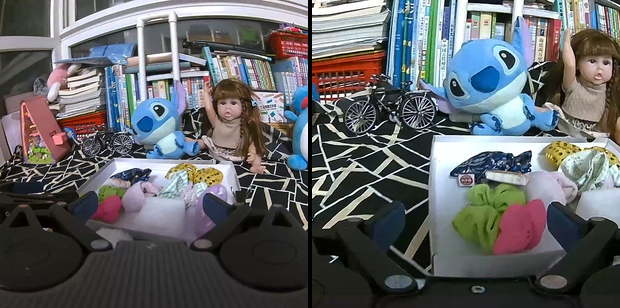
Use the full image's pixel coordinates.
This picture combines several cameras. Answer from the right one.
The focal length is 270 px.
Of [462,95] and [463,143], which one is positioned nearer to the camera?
[463,143]

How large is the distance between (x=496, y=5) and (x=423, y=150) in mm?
316

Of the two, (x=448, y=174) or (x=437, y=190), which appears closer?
(x=437, y=190)

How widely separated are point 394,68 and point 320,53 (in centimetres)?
14.9

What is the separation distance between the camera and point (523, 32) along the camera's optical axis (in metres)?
0.44

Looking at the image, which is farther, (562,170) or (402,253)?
(562,170)

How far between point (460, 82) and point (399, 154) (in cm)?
14.6

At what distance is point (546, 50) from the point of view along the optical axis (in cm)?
51.9

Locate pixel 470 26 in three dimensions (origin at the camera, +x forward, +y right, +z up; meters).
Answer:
(0.483, 0.007, 0.252)

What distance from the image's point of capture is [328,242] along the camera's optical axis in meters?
0.08

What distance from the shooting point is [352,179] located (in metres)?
0.32

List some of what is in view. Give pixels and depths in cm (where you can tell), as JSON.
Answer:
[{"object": "green scrunchie", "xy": [485, 214], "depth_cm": 20.7}, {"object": "doll", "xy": [596, 88], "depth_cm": 44.3}, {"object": "model bicycle", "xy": [389, 109], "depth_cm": 46.8}, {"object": "white box", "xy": [440, 198]}, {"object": "blue Stitch plush", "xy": [494, 85], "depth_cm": 40.1}]

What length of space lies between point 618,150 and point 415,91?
0.37m

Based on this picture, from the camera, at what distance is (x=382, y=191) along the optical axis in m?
0.30

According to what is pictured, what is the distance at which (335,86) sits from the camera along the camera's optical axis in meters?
0.46

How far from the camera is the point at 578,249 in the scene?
7.5 cm

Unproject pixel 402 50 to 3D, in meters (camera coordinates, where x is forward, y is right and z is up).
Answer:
(0.464, -0.123, 0.195)

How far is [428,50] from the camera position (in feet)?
1.60
